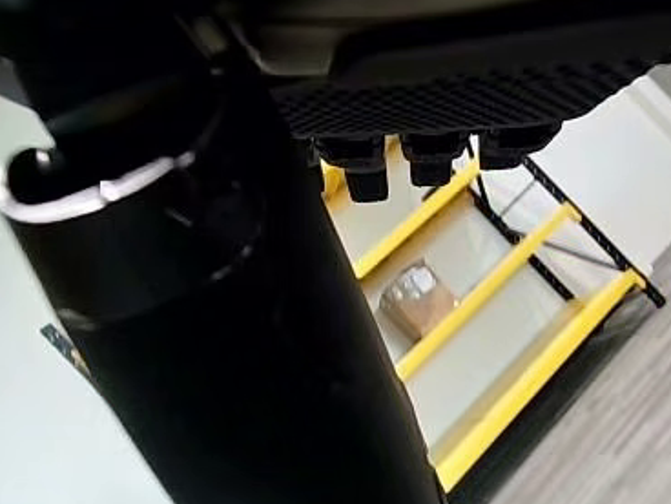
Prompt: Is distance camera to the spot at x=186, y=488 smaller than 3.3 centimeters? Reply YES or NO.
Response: NO

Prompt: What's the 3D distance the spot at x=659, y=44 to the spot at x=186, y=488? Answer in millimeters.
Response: I'd say 71 millimeters.

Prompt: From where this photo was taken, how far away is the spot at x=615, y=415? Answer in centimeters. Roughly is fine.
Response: About 153 centimeters.

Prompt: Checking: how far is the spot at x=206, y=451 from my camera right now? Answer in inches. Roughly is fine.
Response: Depth: 2 inches.

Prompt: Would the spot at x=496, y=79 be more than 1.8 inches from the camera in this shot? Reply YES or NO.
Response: YES

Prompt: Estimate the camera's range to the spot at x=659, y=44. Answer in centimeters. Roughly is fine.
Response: Looks like 6 centimeters.

